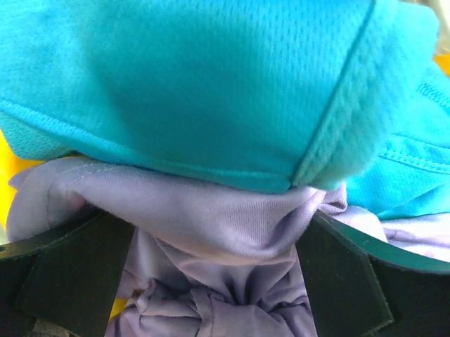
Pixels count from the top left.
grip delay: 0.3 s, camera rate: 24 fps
Estimate the distance between the fingertips and the spot @ (211, 85).
Answer:
approximately 8.2 cm
Hey, is the purple garment @ (211, 231) within 3.7 cm of your fingertips right now? Yes or no?
Answer:
no
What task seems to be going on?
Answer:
The gripper seems to be picking up or sorting pieces of fabric.
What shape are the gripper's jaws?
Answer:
Blocky, with angled edges
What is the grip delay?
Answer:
0.3 s
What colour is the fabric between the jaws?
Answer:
It is a greyish purple.
